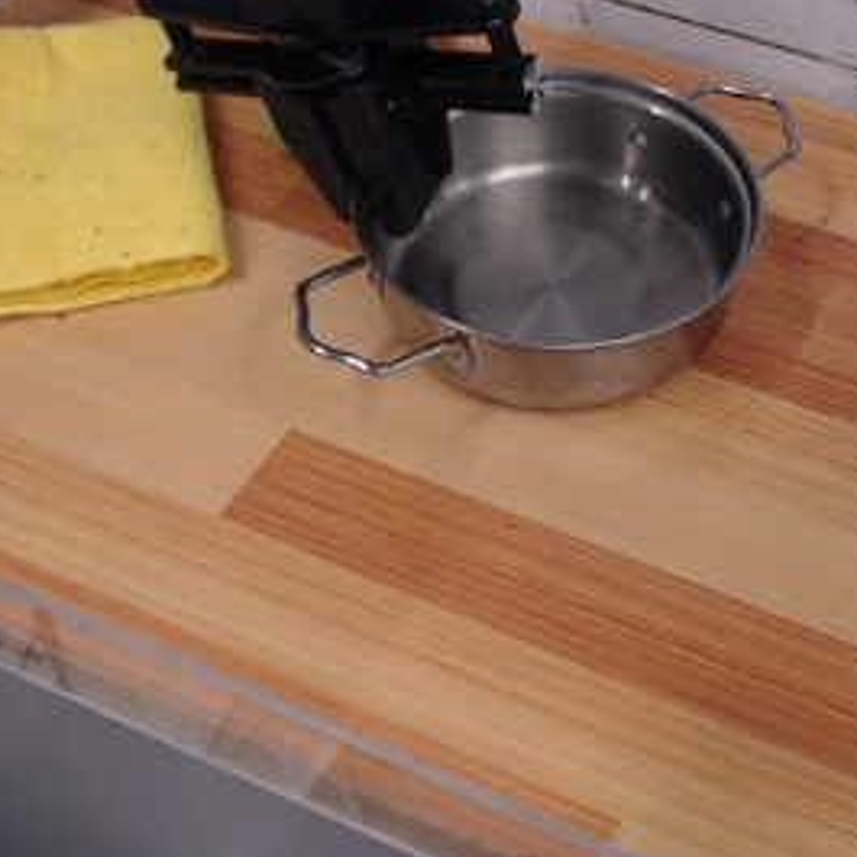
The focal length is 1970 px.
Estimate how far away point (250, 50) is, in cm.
48.3
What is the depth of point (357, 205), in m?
0.499
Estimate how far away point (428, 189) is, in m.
0.497
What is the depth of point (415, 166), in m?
0.474
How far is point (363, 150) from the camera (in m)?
0.471
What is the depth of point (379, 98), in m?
0.456
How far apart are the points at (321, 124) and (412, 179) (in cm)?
2.6
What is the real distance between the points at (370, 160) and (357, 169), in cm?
2.4
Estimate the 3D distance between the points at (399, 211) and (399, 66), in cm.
4.2
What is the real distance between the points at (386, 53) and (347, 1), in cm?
1.6
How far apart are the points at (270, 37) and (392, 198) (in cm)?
5.1
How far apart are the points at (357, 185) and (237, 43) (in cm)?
4.6
